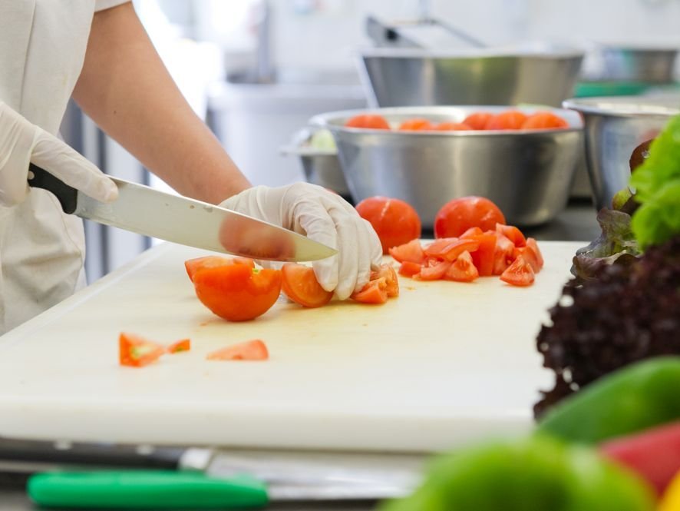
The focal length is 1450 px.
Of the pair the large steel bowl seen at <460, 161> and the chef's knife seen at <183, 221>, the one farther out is the large steel bowl.
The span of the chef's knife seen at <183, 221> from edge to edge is 0.04 m.
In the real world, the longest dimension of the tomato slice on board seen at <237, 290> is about 0.07 m.
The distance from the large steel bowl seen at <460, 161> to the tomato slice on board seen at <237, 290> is 0.45 m.
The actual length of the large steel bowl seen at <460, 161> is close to 0.30 m.
